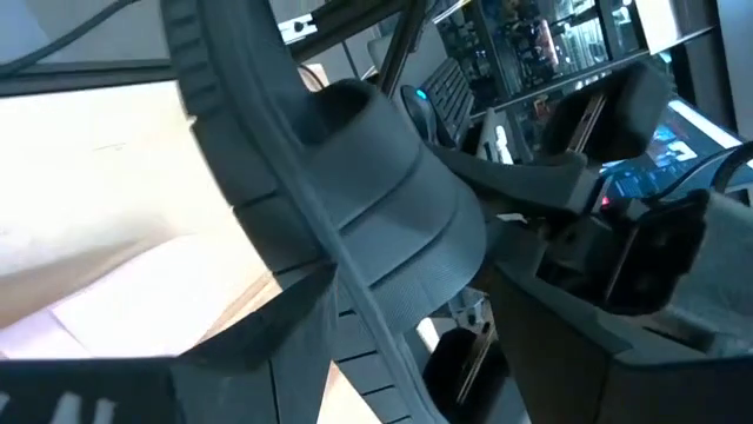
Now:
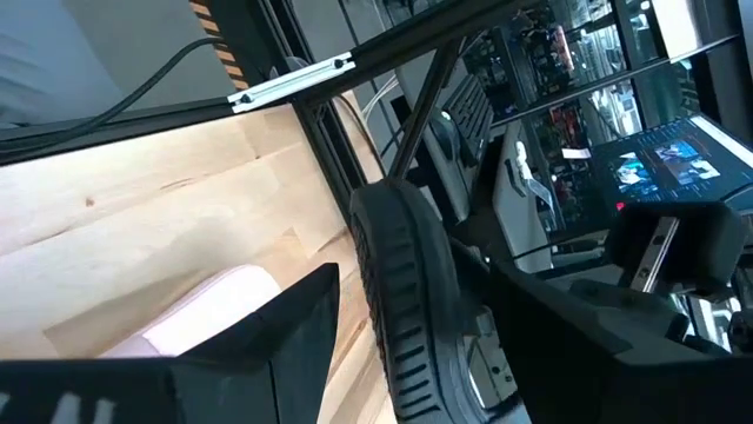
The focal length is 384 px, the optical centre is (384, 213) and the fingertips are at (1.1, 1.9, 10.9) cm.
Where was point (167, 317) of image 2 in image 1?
[85, 291]
